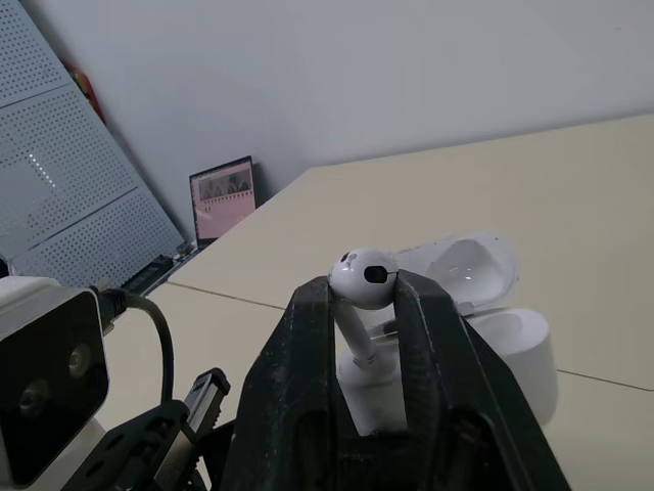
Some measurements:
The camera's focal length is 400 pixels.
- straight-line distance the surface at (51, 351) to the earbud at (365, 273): 3.4 inches
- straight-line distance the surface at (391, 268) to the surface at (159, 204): 57.1 inches
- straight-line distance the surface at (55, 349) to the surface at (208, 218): 41.7 inches
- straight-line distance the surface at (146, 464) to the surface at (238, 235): 25.3 inches
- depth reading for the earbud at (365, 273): 3.7 inches
